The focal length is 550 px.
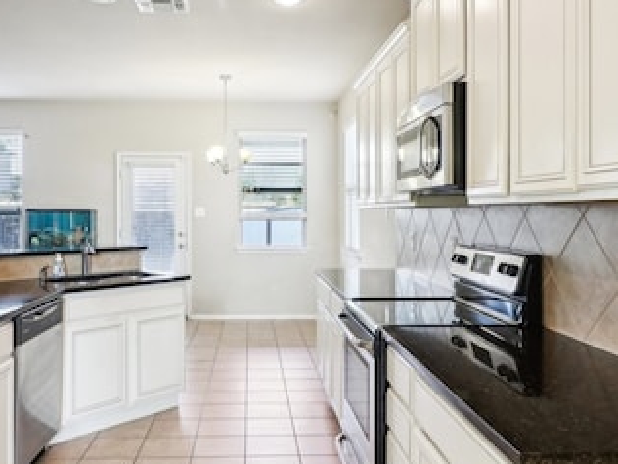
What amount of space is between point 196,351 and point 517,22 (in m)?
4.36

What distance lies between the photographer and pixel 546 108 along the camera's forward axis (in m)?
1.57

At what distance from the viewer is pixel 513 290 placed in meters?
2.21

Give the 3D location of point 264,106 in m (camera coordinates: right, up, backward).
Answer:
(-0.57, 1.57, -6.88)

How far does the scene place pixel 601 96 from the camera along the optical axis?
1.32 metres

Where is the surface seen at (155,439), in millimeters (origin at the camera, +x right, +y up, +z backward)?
(-911, -1214, -3210)

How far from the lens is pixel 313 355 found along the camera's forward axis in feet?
16.9

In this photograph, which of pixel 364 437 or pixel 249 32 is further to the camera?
pixel 249 32

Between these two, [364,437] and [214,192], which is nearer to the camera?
[364,437]

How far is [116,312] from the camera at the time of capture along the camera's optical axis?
3273 millimetres

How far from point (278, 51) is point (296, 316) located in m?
3.46

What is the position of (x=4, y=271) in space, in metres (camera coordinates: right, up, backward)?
(-1.92, -0.24, -3.36)

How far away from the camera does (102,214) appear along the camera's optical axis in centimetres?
671

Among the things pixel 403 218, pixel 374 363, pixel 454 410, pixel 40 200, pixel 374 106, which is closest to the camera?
pixel 454 410

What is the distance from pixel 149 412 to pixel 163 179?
3766 mm

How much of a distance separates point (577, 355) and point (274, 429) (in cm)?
210

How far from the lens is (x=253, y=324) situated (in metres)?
6.66

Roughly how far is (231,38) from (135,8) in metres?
0.87

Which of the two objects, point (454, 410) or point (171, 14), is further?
point (171, 14)

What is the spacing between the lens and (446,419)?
4.73 feet

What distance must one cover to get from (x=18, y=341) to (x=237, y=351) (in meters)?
2.94

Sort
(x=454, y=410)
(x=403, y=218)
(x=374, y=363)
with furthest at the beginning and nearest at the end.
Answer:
1. (x=403, y=218)
2. (x=374, y=363)
3. (x=454, y=410)

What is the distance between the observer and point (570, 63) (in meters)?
1.45
